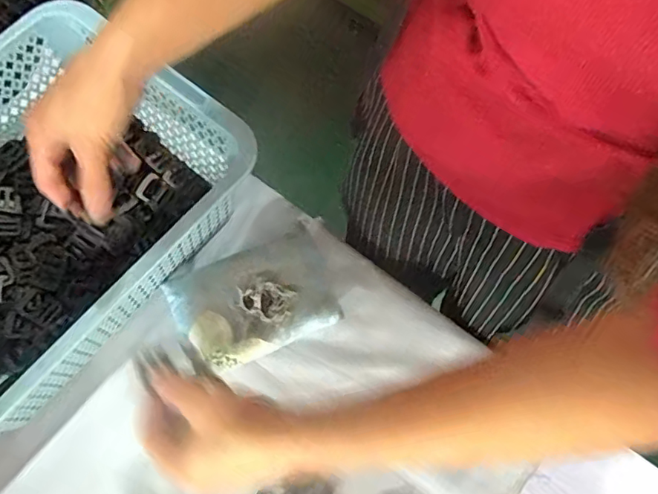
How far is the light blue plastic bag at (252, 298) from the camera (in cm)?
56.0
